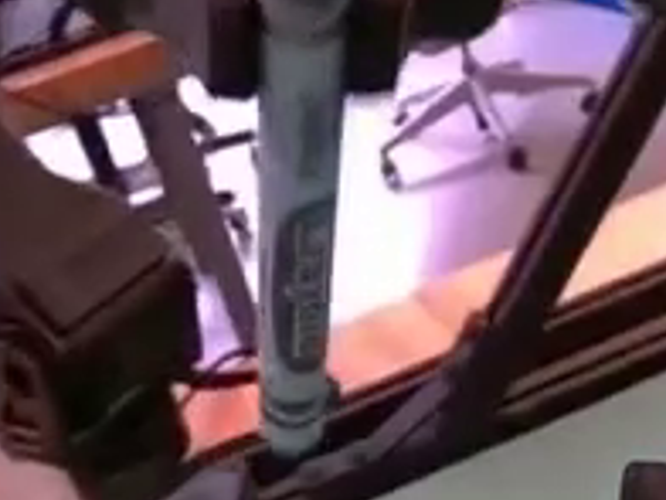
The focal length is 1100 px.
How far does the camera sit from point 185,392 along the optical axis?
521 millimetres

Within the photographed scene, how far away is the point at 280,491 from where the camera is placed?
1.582ft

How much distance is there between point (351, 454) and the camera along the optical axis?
48.5cm

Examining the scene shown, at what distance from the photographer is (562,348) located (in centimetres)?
51.5

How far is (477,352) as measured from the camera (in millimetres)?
470

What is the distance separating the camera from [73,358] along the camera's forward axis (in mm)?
423

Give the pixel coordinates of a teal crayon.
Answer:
(300,110)
